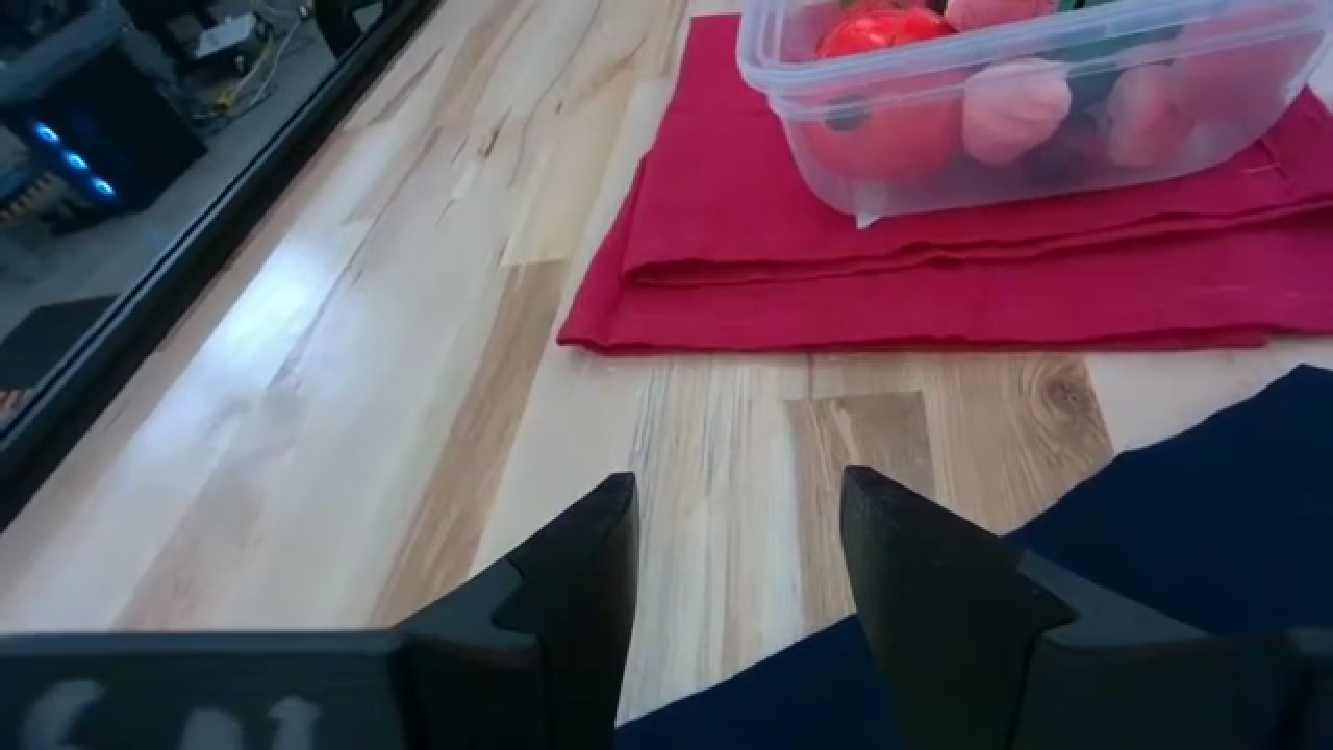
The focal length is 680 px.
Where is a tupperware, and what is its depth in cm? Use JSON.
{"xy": [867, 105], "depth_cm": 19.6}
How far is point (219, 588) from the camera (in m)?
0.222
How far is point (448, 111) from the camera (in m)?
0.432
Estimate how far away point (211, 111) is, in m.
3.117
